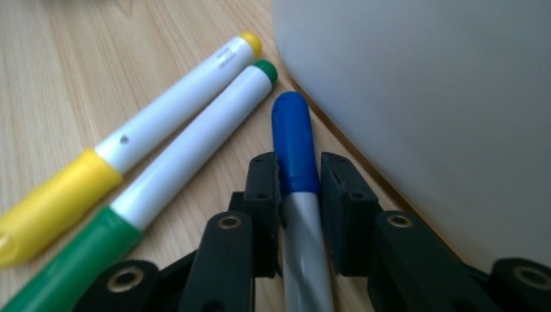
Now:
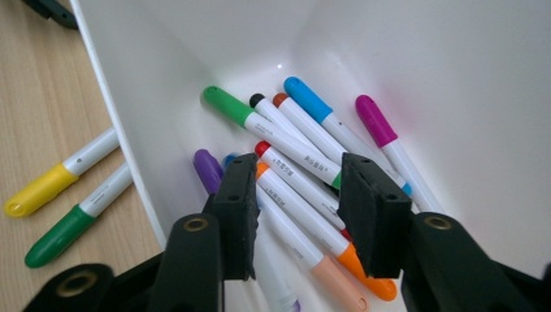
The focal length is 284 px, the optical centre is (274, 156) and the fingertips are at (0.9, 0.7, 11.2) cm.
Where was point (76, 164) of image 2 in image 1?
[118, 147]
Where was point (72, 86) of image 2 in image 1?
[104, 52]
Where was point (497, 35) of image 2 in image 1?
out of view
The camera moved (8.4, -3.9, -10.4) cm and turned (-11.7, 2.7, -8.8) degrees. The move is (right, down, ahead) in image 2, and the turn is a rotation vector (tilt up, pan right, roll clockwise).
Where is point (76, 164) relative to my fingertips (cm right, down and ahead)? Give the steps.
Same point in image 1: (118, 147)
Lens distortion: small
With the camera's turn undone = (118, 147) rotated by (11.7, -2.7, 8.8) degrees = (102, 60)
Shift in y = 60 - 164 = -104 px
Pixels from centre = 60 - 156 = -96 px
Depth = (focal length × move down - pixels from centre × move ahead) / shift = (284 × (-3.9) - (-96) × (-10.4)) / (-104) = (-1107.6 - 998.4) / (-104) = -2106 / (-104) = 20.2 cm
Right of the camera ≈ -14.3 cm
Down from the camera ≈ 0.6 cm
Offset = (right, down, depth) - fingertips = (-14.3, 0.6, 20.2) - (0.9, 0.7, 11.2) = (-15.2, -0.1, 9.0) cm
Between the fingers? no
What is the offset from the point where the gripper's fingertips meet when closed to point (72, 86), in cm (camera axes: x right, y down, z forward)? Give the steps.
Same point in image 1: (104, 52)
Lens distortion: small
With the camera's turn undone = (104, 52) rotated by (11.7, -2.7, 8.8) degrees = (89, -56)
Shift in y = -56 - 86 = -142 px
Pixels from centre = -56 - 156 = -212 px
Depth = (focal length × move down - pixels from centre × move ahead) / shift = (284 × (-3.9) - (-212) × (-10.4)) / (-142) = (-1107.6 - 2204.8) / (-142) = -3312.4 / (-142) = 23.3 cm
Right of the camera ≈ -16.9 cm
Down from the camera ≈ -5.8 cm
Offset = (right, down, depth) - fingertips = (-16.9, -5.8, 23.3) - (0.9, 0.7, 11.2) = (-17.8, -6.5, 12.1) cm
Between the fingers? no
